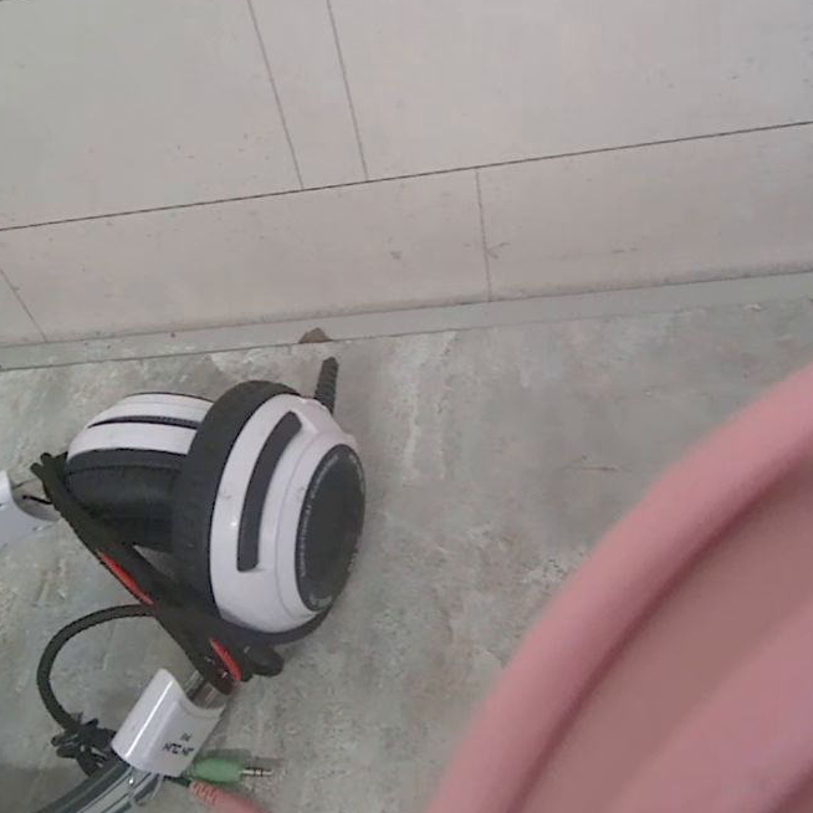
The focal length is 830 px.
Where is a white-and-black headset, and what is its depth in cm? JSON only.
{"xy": [224, 482], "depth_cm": 32.2}
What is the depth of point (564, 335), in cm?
45.6
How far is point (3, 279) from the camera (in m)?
0.545
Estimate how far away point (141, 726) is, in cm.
32.0
